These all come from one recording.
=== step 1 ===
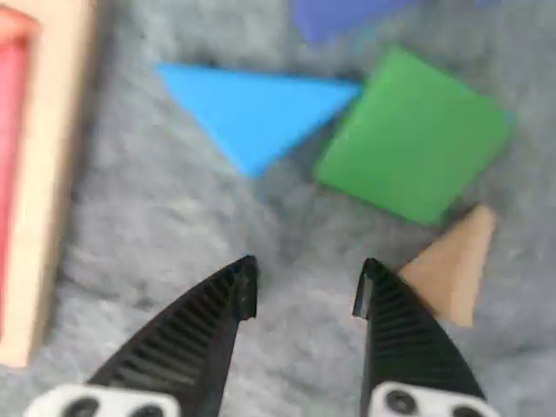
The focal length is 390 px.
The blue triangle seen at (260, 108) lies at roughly 9.1 centimeters from the camera.
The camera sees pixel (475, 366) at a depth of 13.7 centimeters.
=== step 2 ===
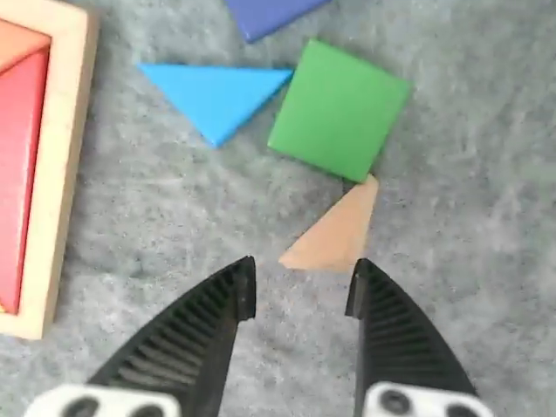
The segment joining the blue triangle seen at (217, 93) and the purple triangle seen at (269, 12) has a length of 2.8 centimeters.
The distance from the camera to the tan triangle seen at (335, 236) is 14.8 centimeters.
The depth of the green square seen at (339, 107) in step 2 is 12.7 centimeters.
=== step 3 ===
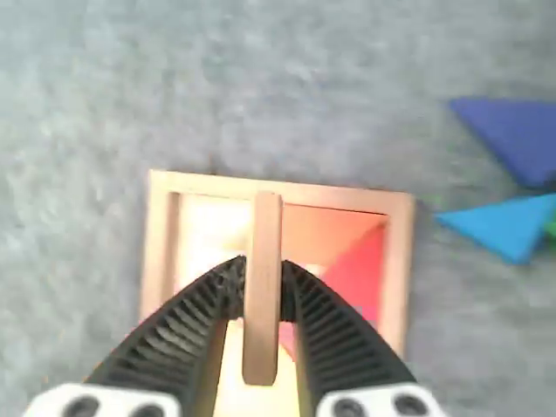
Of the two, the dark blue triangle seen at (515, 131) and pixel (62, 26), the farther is pixel (62, 26).
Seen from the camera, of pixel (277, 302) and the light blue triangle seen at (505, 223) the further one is the light blue triangle seen at (505, 223).
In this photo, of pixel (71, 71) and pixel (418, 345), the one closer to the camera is pixel (418, 345).
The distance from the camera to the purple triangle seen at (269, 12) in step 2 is 11.8 centimeters.
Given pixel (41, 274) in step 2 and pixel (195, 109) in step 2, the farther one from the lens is pixel (41, 274) in step 2.
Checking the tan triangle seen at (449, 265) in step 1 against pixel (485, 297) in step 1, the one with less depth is the tan triangle seen at (449, 265) in step 1.
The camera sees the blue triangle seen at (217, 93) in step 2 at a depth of 12.3 centimeters.
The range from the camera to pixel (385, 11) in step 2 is 12.5 centimeters.
